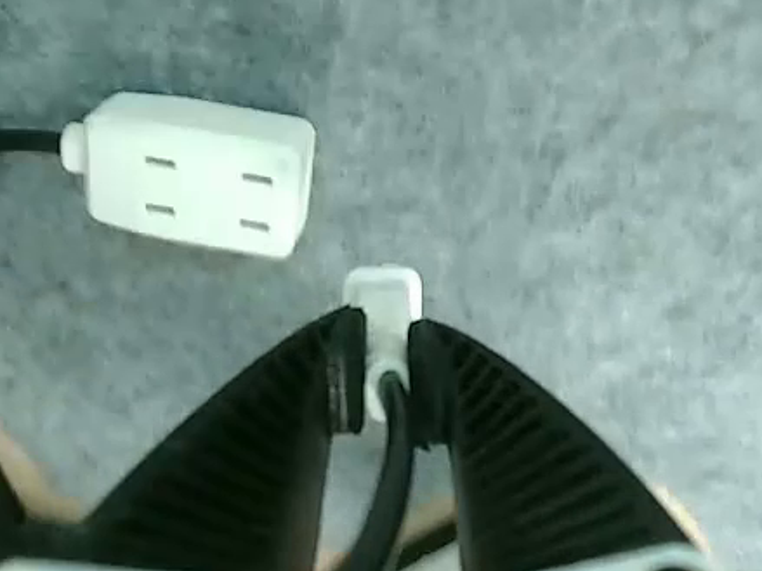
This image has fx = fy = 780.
Input: If you measured the white outlet block at <197, 177> with a tape, what would you get along its longest side? Spell it out.
Output: Six centimetres.
Input: Quick check: the white outlet block at <197, 177> wider than 1.4 centimetres? (Y/N)
Output: Y.
